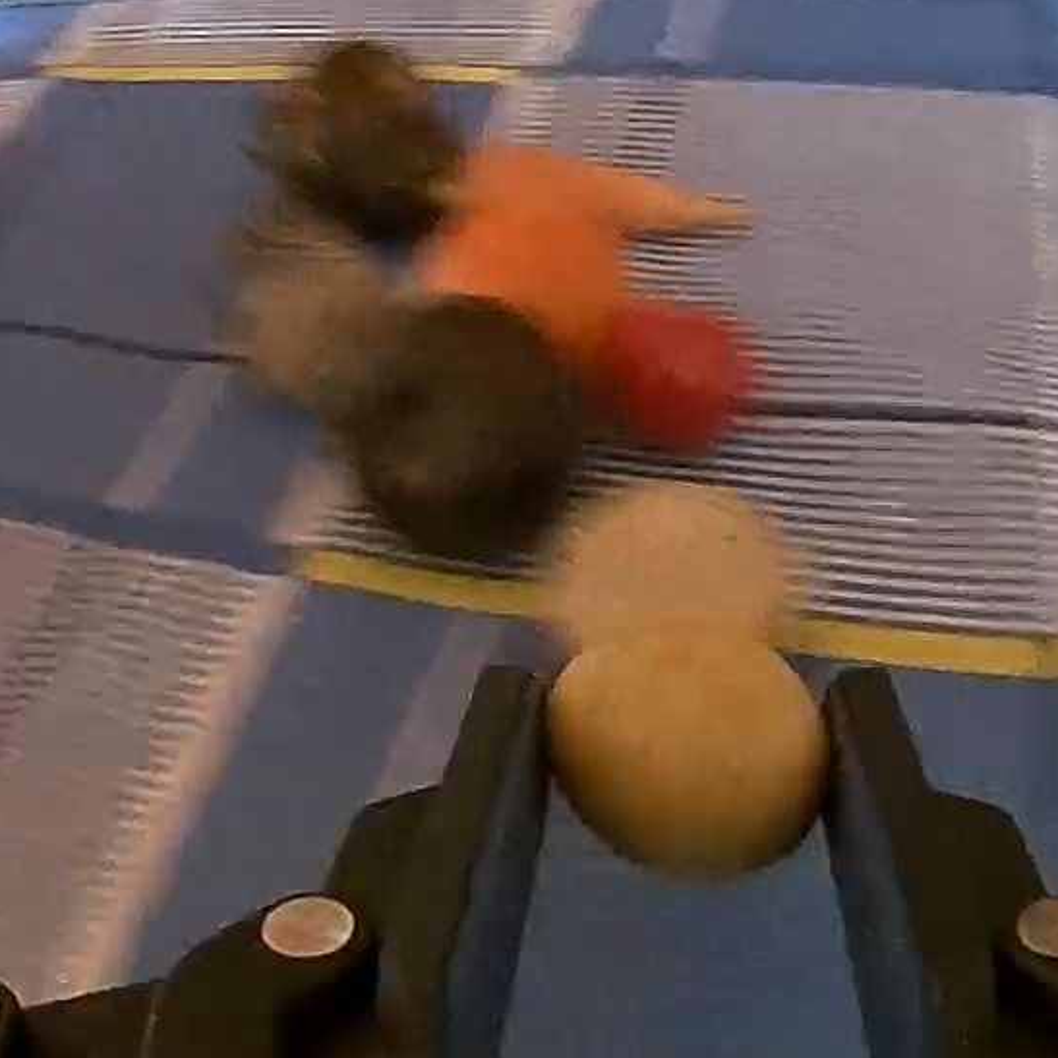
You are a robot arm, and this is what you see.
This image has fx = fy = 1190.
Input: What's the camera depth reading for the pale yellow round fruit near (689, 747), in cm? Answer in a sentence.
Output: I'd estimate 10.4cm.
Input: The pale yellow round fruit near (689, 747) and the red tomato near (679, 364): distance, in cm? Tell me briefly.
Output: About 10.5cm.
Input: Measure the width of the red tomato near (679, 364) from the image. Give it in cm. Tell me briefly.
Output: Approximately 2.5cm.
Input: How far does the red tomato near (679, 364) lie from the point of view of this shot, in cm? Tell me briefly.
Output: Looks like 20.3cm.
